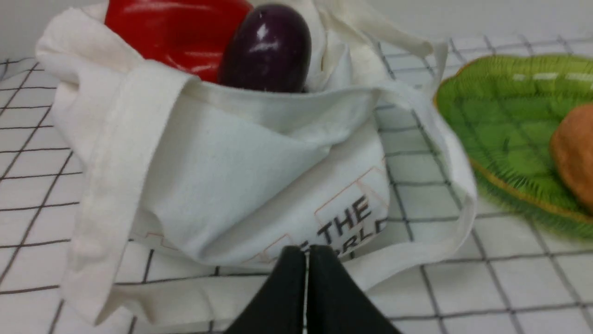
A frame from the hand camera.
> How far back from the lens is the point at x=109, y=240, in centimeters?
~17.7cm
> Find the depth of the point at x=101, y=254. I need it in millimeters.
~180mm
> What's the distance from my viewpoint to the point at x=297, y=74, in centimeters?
~21.0cm
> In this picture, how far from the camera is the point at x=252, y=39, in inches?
~8.0in
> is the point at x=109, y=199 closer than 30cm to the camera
yes
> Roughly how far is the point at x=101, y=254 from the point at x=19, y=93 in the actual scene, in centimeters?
~37.0cm
